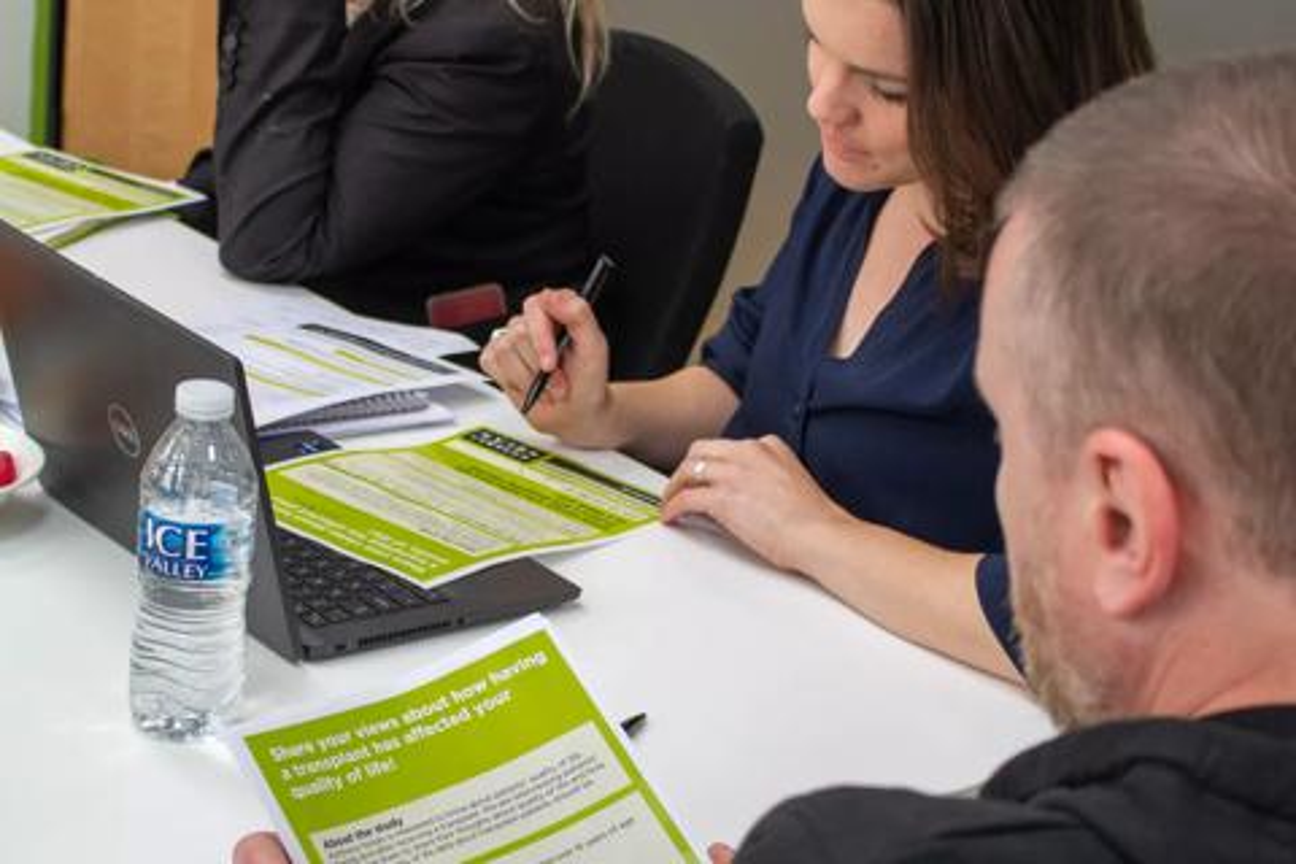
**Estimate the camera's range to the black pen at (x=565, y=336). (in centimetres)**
210.2

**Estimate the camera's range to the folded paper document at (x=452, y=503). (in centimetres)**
192.7

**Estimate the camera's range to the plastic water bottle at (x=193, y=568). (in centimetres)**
163.5

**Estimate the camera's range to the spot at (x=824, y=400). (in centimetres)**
206.2

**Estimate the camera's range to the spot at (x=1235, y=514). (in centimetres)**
129.1

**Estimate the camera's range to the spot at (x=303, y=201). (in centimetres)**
238.7

